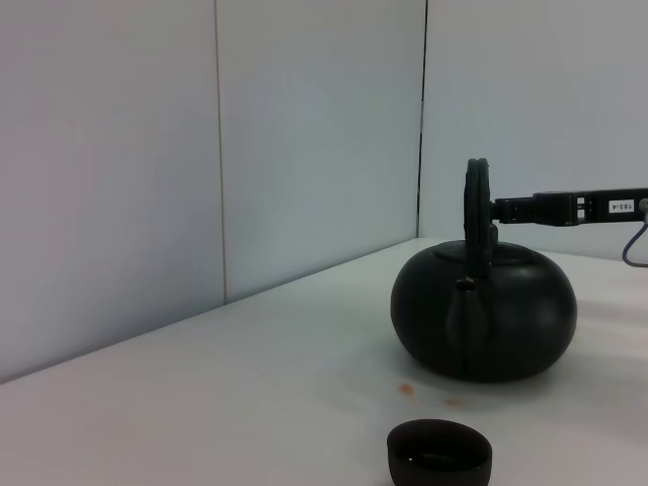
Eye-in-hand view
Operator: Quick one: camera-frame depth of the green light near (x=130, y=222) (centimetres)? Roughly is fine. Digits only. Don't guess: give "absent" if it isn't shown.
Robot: absent
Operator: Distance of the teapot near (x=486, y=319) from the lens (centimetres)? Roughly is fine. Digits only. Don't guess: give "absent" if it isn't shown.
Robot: 40
